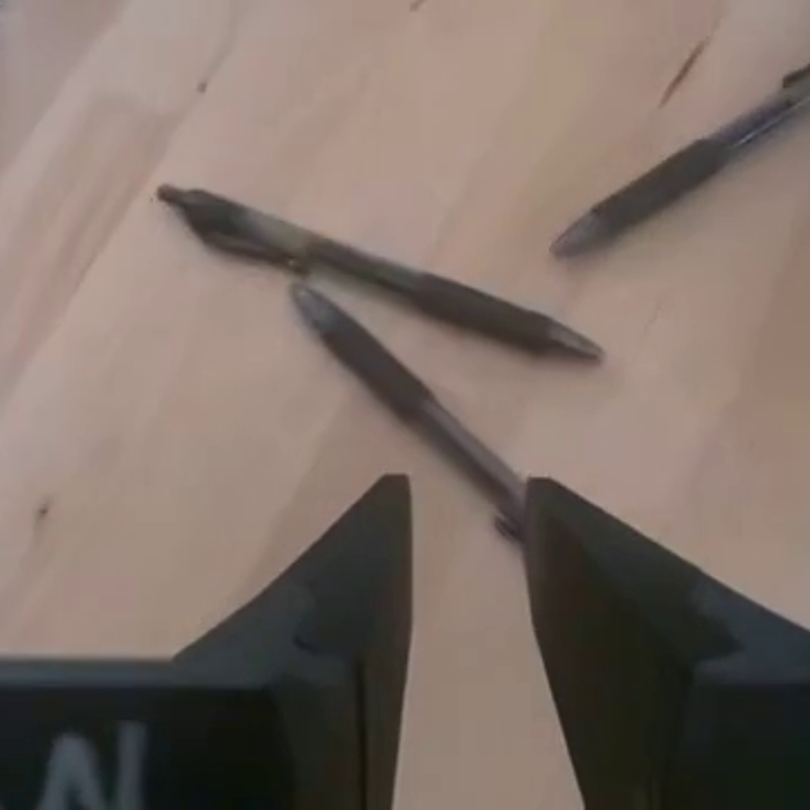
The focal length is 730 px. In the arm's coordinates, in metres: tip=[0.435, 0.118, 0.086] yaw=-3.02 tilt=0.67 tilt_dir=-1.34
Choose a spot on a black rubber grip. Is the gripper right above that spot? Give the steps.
Black rubber grip: at (698, 160)
Spot straight below the gripper: (451, 574)
Error right in the image ~ 0.075 m
Error up in the image ~ 0.117 m
Image right, in the arm's axes = (cos(yaw), sin(yaw)) = (cos(-3.02), sin(-3.02)) = (-0.993, -0.121)
Image up, in the arm's axes = (-sin(yaw), cos(yaw)) = (0.121, -0.993)
Move = error right * image right + error up * image up = 0.075 * (-0.993, -0.121) + 0.117 * (0.121, -0.993) = (-0.060, -0.125) m
Target = tip + move = (0.435, 0.118) + (-0.060, -0.125) = (0.375, -0.007) m
Distance to move = sqrt((-0.060)**2 + (-0.125)**2) = 0.139 m
Lined up (within 0.02 m)? 0.139 >= 0.02, so no
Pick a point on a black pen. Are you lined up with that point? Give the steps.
Black pen: at (244, 232)
Spot straight below the gripper: (451, 574)
Error right in the image ~ -0.061 m
Error up in the image ~ 0.101 m
Image right, in the arm's axes = (cos(yaw), sin(yaw)) = (cos(-3.02), sin(-3.02)) = (-0.993, -0.121)
Image up, in the arm's axes = (-sin(yaw), cos(yaw)) = (0.121, -0.993)
Move = error right * image right + error up * image up = -0.061 * (-0.993, -0.121) + 0.101 * (0.121, -0.993) = (0.073, -0.093) m
Target = tip + move = (0.435, 0.118) + (0.073, -0.093) = (0.508, 0.025) m
Distance to move = sqrt(0.073**2 + (-0.093)**2) = 0.118 m
Lined up (within 0.02 m)? 0.118 >= 0.02, so no
